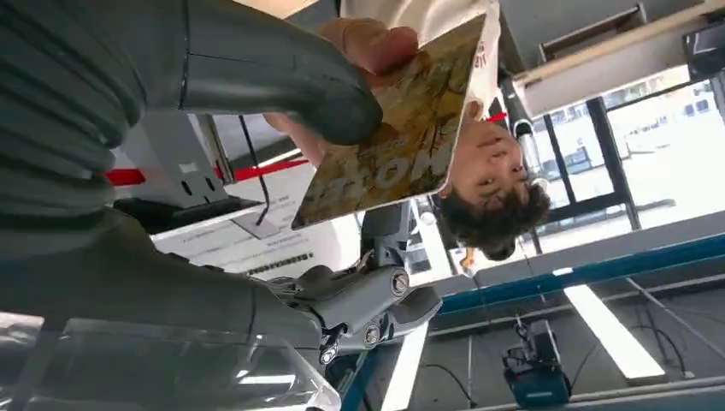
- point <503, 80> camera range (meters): 1.88
